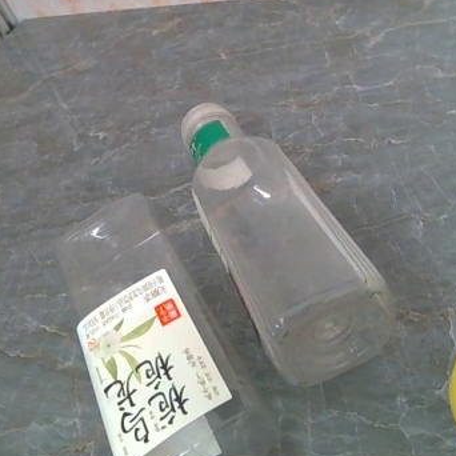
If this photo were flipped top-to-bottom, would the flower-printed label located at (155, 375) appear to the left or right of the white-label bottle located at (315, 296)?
Left.
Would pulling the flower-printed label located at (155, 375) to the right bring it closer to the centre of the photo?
Yes.
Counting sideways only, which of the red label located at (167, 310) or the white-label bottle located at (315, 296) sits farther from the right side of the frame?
The red label.
